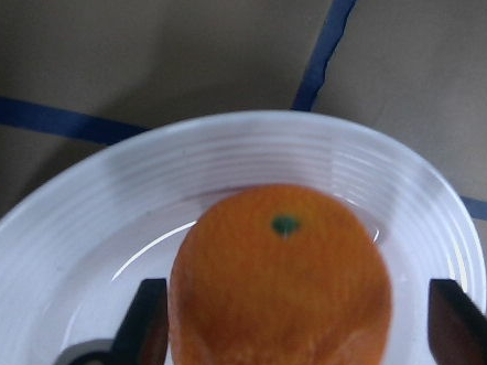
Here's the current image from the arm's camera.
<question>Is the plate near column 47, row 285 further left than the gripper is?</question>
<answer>yes</answer>
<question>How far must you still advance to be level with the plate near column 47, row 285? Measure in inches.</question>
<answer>0.4</answer>
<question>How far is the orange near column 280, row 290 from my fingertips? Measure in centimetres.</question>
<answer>1.4</answer>
